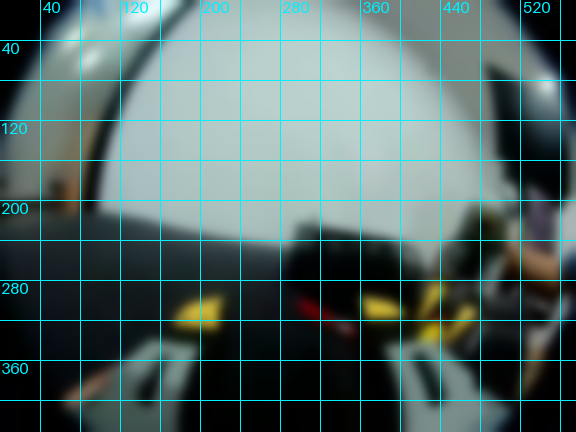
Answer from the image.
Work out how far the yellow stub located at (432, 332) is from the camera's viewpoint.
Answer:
Around 130mm.
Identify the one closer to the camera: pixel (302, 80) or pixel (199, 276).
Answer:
Pixel (199, 276).
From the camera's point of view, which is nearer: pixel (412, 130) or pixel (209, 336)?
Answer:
Pixel (209, 336).
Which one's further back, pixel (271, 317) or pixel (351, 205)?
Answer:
Pixel (351, 205).
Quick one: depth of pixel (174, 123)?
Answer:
Around 473mm.
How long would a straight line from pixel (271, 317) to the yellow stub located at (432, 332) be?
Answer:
Around 177mm.
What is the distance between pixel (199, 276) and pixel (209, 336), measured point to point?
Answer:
Around 199mm.
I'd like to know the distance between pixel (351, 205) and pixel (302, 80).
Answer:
Around 532mm.
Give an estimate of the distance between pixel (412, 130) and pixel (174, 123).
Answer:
Around 1128mm.
